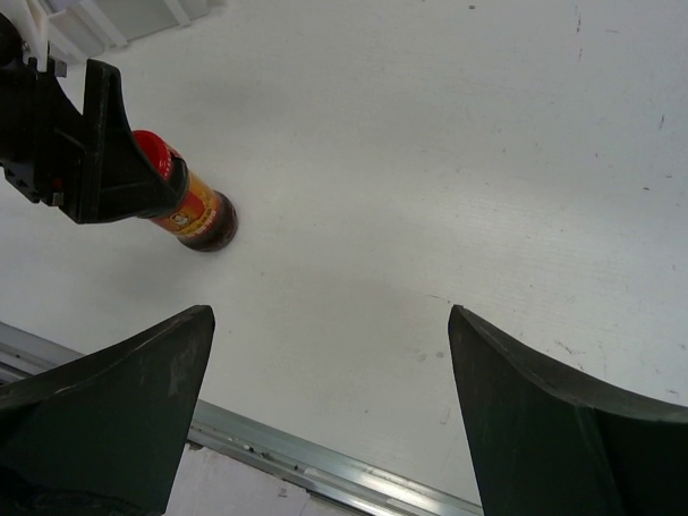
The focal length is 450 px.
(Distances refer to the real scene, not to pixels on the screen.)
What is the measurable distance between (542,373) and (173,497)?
416mm

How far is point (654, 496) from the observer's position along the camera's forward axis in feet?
0.18

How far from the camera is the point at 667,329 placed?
354 mm

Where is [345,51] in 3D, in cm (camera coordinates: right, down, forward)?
(0.2, -23.4, 50.9)

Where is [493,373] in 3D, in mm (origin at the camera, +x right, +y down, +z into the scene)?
(36, 28, 106)

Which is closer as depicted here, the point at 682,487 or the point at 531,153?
the point at 682,487

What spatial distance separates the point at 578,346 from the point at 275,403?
0.27m

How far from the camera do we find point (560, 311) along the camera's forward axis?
0.38m

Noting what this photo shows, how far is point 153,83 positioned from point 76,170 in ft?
1.08

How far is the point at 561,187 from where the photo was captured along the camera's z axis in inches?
16.05

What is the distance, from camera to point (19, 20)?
0.827 ft

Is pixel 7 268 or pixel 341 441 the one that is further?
pixel 7 268

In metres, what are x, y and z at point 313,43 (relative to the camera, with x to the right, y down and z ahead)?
(-0.035, -0.250, 0.522)

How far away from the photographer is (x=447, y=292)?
0.40 m

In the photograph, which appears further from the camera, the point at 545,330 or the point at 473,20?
the point at 473,20

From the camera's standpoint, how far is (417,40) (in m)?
0.49

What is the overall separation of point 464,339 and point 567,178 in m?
0.34

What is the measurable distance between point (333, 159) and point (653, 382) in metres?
0.35

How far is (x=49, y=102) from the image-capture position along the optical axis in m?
0.27

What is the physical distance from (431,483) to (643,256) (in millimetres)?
263

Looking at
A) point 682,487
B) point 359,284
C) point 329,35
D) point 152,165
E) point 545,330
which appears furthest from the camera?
point 329,35

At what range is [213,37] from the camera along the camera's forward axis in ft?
1.84

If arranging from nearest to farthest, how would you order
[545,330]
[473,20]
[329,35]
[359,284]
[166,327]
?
[166,327] → [545,330] → [359,284] → [473,20] → [329,35]
